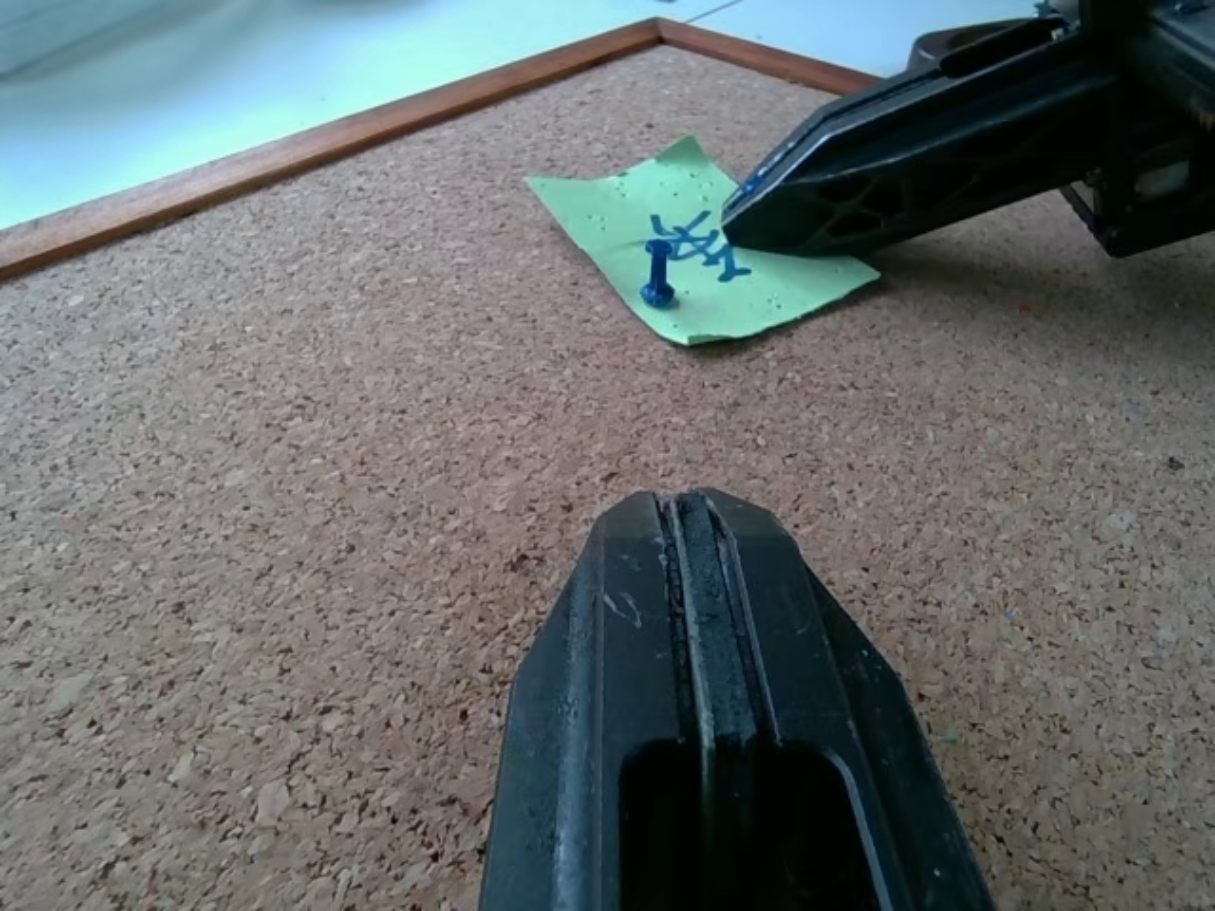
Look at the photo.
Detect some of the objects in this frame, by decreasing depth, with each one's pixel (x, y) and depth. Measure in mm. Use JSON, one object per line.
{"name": "green sticky note", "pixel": [678, 194], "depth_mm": 190}
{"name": "blue push pin", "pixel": [657, 293], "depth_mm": 157}
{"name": "cork board", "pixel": [299, 475], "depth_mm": 122}

